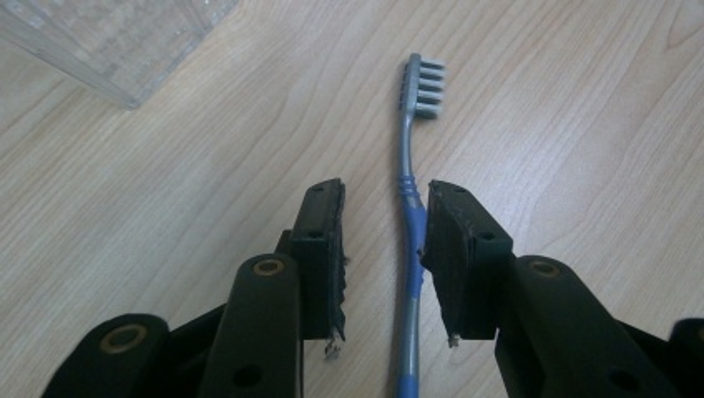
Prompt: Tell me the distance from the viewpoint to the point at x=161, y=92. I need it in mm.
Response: The point at x=161, y=92 sits about 162 millimeters away.

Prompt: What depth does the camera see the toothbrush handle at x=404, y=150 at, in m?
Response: The depth is 0.156 meters.

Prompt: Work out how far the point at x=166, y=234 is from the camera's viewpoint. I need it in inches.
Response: Close to 6.1 inches.

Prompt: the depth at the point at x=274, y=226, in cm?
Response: I'd say 15.7 centimeters.

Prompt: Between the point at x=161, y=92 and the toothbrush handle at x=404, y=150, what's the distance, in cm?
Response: Approximately 11.2 centimeters.

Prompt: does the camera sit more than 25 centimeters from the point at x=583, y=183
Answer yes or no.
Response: no

